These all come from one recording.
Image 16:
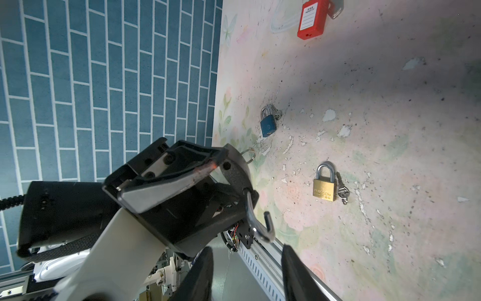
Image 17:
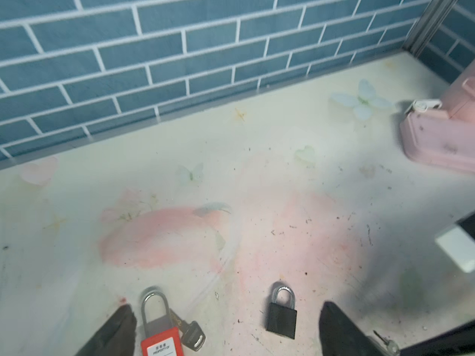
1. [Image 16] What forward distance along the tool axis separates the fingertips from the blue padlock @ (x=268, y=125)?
29.7 cm
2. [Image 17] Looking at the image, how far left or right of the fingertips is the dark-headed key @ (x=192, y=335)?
3.4 cm to the left
